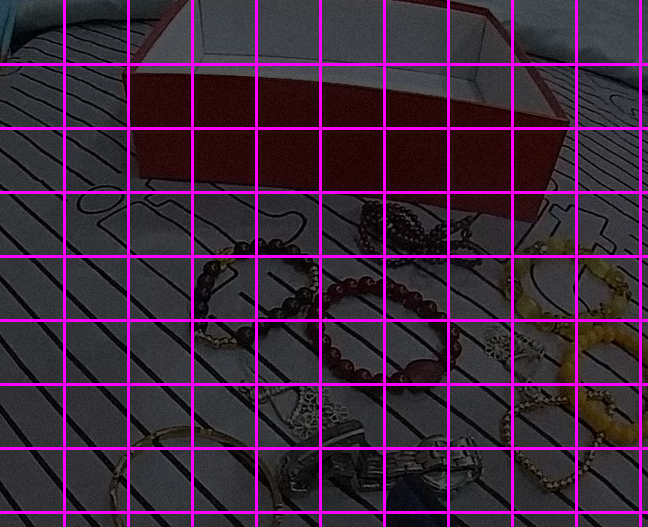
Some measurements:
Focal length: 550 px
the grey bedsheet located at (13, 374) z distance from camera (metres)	0.197
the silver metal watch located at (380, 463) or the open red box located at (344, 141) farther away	open red box
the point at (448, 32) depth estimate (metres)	0.408
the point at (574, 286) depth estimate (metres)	0.274
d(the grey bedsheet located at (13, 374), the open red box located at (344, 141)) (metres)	0.194
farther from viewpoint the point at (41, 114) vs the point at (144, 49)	point at (41, 114)
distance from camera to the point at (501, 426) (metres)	0.210
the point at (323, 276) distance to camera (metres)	0.256
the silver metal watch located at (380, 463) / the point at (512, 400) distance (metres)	0.070
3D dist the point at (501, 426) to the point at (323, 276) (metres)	0.105
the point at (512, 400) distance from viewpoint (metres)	0.220
